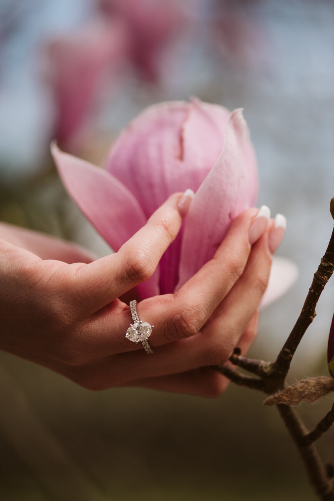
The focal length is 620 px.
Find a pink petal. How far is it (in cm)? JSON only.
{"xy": [168, 160], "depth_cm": 23.4}
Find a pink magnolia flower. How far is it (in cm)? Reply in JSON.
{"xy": [164, 173], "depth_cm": 23.5}
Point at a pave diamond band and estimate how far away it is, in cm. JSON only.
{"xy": [139, 329], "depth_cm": 20.1}
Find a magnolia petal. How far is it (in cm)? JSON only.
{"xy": [219, 198], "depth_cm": 21.6}
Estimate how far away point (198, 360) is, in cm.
22.2
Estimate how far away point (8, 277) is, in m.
0.207
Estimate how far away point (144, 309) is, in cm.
20.4
